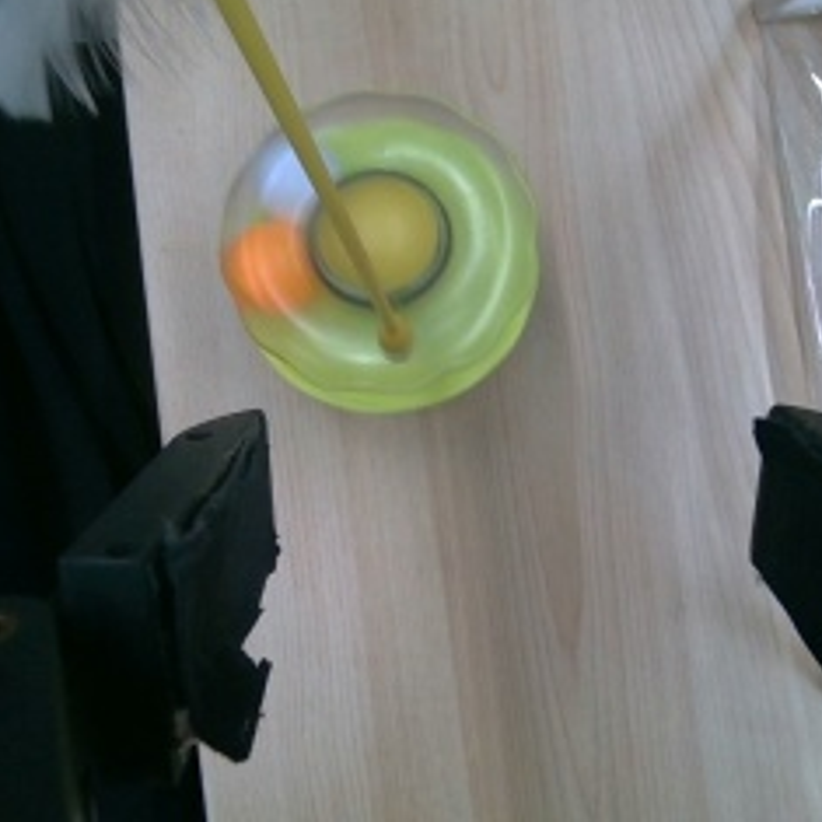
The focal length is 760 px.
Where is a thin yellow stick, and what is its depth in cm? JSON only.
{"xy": [397, 334], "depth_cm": 19.2}
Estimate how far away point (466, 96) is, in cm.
26.5
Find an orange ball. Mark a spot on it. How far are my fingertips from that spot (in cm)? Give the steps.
Where the fingertips would meet: pixel (513, 446), depth ≈ 11.2 cm
Orange ball: pixel (271, 278), depth ≈ 19.6 cm
Forward = object depth - fingertip depth = 19.6 - 11.2 = 8.4 cm
Right of the fingertips ≈ -5.6 cm
Down from the fingertips ≈ -3.8 cm
Straight-line distance = sqrt(forward^2 + right^2 + down^2) = sqrt(8.4^2 + (-5.6)^2 + (-3.8)^2) = 10.8 cm
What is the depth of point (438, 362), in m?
0.198
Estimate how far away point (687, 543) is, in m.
0.256
